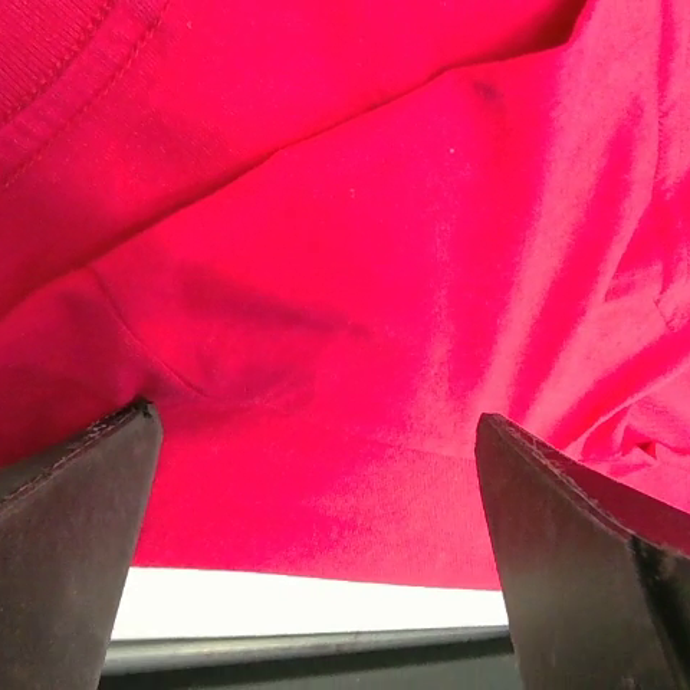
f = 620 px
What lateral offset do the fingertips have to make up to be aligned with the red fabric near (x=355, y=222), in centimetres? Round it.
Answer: right by 1 cm
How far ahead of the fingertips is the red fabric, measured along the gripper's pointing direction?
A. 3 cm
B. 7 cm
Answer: A. 3 cm
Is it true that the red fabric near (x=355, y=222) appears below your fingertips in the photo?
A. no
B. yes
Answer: A. no
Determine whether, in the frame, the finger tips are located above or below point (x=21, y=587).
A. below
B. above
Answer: B. above
